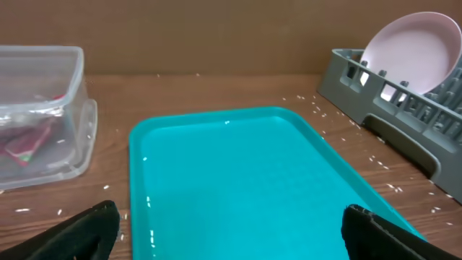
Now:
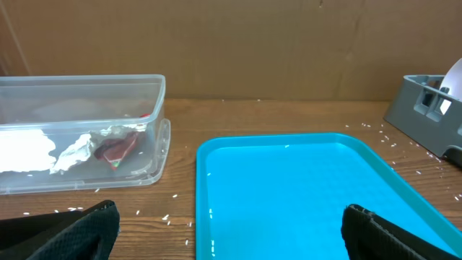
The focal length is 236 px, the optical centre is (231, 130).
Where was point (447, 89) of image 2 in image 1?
[366, 63]
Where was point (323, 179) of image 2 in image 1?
[263, 153]
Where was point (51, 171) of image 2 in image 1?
out of view
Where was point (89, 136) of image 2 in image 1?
out of view
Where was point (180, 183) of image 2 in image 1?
[113, 171]
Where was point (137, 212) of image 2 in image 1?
[59, 212]
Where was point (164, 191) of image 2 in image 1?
[93, 183]
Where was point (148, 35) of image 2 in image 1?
out of view
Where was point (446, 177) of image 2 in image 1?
[364, 141]
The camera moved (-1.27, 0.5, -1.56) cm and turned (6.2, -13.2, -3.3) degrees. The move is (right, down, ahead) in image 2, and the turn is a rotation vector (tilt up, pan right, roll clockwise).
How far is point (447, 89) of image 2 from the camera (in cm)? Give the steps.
In image 1: (366, 63)
Lens distortion: small
Without the rotation = (366, 63) rotated by (-6.2, 13.2, 3.3) degrees = (450, 91)
Parallax in x = 450 - 447 = 3 px, too small to triangulate
Depth ≈ 48.1 cm
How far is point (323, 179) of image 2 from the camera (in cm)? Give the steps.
In image 1: (263, 153)
Lens distortion: small
Without the rotation = (263, 153) rotated by (-6.2, 13.2, 3.3) degrees = (320, 185)
Parallax in y = 185 - 179 = 6 px, too small to triangulate
Depth ≈ 35.8 cm
